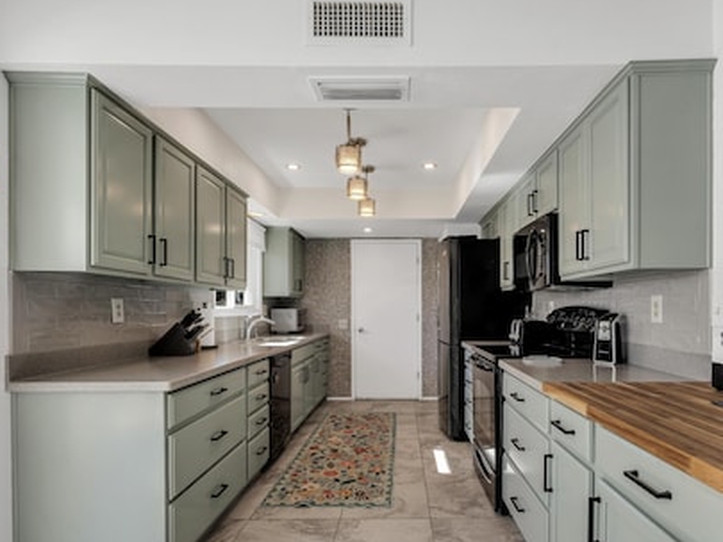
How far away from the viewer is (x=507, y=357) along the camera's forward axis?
2758 mm

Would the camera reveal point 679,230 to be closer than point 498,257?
Yes

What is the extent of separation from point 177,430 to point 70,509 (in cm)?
50

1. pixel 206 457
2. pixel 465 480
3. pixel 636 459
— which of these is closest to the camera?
pixel 636 459

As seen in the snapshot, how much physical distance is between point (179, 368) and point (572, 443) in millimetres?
1923

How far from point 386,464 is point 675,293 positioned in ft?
7.81

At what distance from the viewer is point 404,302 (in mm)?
6224

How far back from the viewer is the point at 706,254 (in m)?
1.78

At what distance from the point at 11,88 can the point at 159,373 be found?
134cm

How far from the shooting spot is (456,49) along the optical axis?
6.22 ft

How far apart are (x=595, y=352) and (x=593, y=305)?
53 cm

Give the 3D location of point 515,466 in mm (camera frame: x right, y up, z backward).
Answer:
(774, -978, -2278)

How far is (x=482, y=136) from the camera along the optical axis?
11.4ft

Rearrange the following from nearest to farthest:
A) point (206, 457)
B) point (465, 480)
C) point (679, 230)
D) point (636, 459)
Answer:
point (636, 459)
point (679, 230)
point (206, 457)
point (465, 480)

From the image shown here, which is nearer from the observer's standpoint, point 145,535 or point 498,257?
point 145,535

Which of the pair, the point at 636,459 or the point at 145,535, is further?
the point at 145,535

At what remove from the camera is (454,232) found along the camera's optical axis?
5607 mm

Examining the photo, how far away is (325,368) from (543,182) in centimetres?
393

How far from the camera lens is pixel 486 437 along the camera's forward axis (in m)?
2.84

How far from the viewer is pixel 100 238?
219cm

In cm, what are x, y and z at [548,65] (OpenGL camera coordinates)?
(74, 81, -186)

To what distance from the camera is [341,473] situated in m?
3.40

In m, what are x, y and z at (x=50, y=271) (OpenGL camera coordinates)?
(-1.31, -0.01, -2.20)
